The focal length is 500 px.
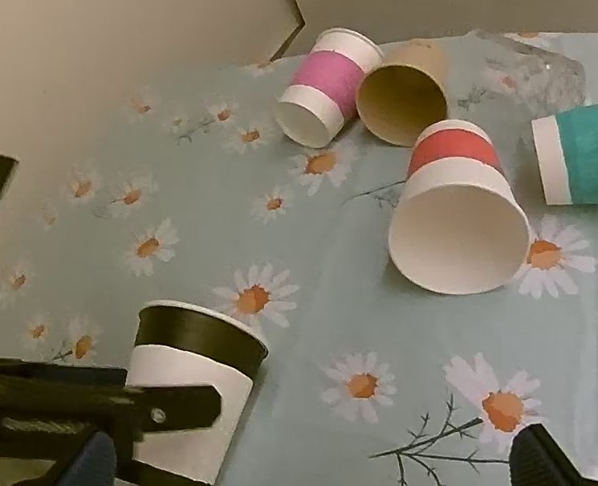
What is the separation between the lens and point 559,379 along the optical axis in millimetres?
209

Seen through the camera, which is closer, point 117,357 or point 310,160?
point 117,357

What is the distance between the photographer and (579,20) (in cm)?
50.8

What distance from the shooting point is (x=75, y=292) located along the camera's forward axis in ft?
1.345

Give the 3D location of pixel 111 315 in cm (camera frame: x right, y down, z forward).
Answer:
(-14.7, 5.4, 36.6)

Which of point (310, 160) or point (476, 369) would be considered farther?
point (310, 160)

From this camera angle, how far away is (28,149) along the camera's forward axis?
808 millimetres

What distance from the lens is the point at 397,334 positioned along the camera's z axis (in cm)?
26.3

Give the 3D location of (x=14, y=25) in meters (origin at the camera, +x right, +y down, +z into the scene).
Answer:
(-0.529, -0.422, 0.749)

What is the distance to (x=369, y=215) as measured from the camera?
33.6cm

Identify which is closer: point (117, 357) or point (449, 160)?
point (449, 160)

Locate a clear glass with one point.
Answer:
(532, 81)

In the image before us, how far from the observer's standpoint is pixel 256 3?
145.1 centimetres

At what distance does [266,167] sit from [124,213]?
155 mm

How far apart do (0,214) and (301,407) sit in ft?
2.454

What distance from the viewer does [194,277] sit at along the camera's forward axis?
1.176ft

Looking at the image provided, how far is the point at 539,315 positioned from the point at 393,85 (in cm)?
20.8

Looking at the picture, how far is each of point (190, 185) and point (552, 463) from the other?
1.344 ft
